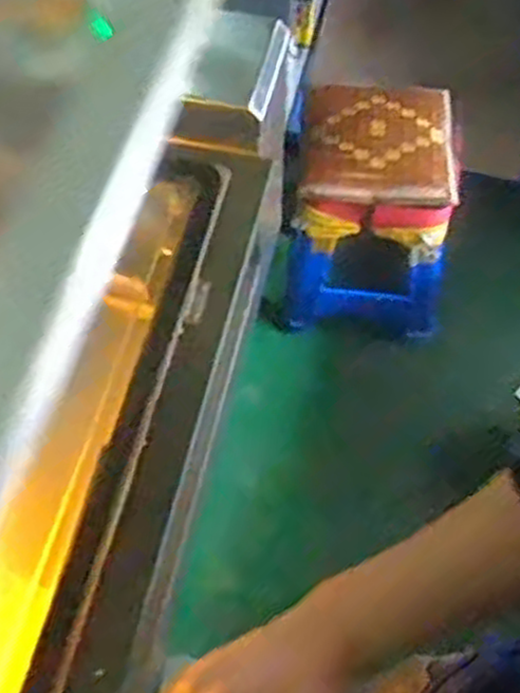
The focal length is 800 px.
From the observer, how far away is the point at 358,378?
203.6 centimetres

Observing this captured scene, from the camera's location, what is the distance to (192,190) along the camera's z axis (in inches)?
35.02

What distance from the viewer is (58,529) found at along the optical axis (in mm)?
702

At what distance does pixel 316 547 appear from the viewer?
1.630 m

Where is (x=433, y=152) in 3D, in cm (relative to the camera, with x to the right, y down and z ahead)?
(35.5, -39.6, 158.4)

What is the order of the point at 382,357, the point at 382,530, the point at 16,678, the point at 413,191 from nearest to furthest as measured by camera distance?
the point at 16,678 → the point at 413,191 → the point at 382,530 → the point at 382,357

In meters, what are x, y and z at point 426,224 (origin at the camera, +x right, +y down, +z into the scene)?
(0.348, -0.256, 1.640)

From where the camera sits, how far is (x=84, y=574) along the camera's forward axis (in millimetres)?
689

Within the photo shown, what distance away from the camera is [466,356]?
204.9 centimetres

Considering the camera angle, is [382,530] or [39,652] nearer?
[39,652]

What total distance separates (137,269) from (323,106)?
86.6 cm

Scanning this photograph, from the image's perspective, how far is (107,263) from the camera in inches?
20.61

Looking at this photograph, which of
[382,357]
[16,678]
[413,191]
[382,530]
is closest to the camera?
[16,678]

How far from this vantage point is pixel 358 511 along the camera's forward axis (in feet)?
5.689

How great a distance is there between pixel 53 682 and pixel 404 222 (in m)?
1.222

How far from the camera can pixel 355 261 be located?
1798mm

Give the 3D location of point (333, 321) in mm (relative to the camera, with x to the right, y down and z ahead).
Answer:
(180, -64, 1948)

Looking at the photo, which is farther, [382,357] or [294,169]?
[382,357]

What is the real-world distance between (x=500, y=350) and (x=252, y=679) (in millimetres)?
1781

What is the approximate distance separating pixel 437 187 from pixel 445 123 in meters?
0.171

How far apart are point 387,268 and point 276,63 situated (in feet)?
3.041

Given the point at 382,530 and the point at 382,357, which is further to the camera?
the point at 382,357

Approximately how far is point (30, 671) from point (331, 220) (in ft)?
3.917
